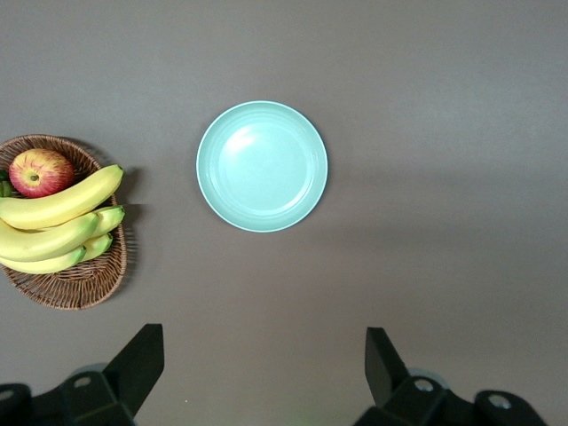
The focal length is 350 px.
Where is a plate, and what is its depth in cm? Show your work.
Position in the image: (261, 154)
Edges: (261, 100), (261, 232)
Span in the image = 232 - 100 = 132 px
True span ≈ 19.9 cm
Distance = focal length · true span / span in the image = 350 · 19.9 / 132 = 52.8 cm
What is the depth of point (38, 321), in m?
0.599
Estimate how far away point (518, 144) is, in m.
0.544
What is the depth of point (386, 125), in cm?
53.5
